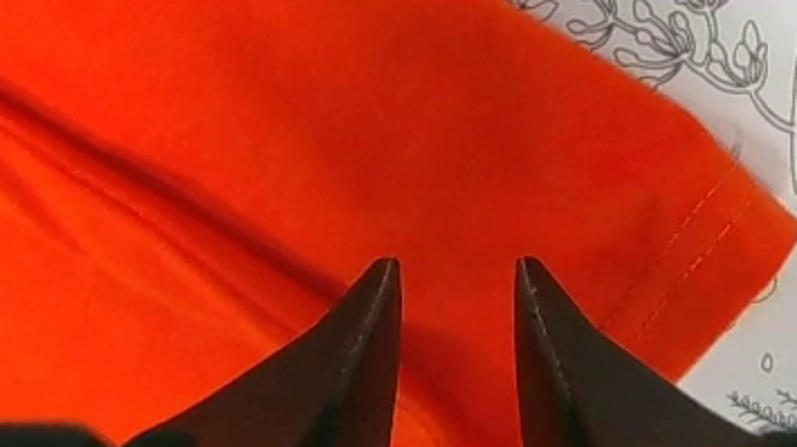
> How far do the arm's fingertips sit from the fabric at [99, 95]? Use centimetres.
7.7 cm, roughly.
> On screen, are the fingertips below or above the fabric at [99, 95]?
The fingertips appear below the fabric at [99, 95] in the photo.
